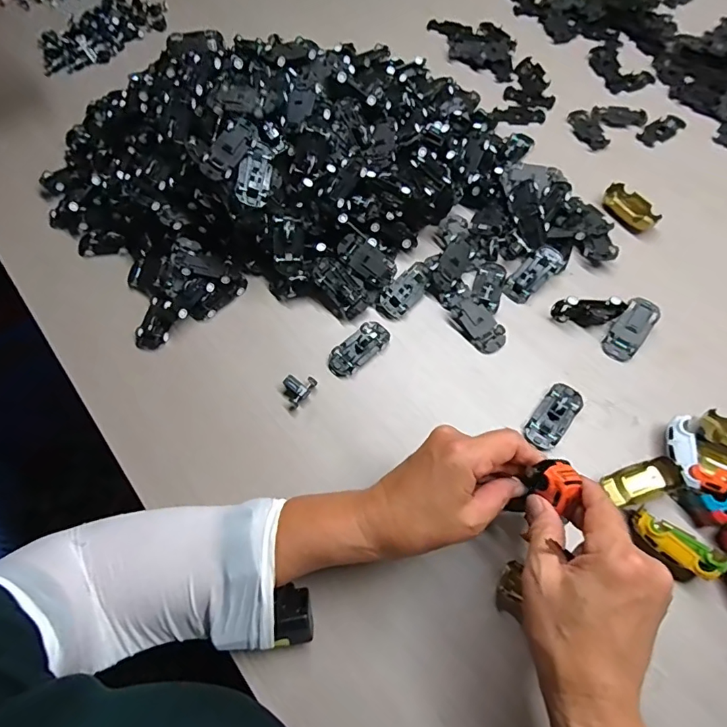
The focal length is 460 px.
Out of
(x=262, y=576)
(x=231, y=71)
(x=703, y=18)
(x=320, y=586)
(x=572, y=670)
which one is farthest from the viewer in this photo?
(x=703, y=18)

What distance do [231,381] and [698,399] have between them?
43.9 centimetres

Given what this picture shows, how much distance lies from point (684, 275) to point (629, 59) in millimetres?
347

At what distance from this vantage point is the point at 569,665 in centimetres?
24.8

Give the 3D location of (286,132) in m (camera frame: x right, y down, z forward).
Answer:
(-0.077, -0.226, 0.452)

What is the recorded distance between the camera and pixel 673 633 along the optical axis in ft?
1.16

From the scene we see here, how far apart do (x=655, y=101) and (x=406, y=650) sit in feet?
2.28

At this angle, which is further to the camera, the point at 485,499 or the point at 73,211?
the point at 73,211

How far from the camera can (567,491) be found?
0.32 meters

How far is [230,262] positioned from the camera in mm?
496

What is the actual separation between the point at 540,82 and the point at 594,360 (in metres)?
0.40

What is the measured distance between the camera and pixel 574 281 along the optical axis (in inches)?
19.17

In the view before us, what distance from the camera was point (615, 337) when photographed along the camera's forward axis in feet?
1.49

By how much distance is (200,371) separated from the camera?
0.45 metres

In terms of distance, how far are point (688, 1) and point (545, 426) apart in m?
0.71

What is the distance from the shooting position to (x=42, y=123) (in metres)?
0.74

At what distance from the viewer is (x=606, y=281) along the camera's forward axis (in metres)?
0.49

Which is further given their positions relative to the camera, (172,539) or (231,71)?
(231,71)

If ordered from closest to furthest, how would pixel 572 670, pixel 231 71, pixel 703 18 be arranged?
pixel 572 670
pixel 231 71
pixel 703 18

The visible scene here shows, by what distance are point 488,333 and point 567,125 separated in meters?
0.33

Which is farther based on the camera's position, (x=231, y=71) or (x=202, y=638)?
(x=231, y=71)

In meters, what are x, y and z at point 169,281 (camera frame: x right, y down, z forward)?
(-0.203, -0.085, 0.473)

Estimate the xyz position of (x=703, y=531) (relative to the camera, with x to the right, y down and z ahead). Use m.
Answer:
(0.277, 0.138, 0.385)
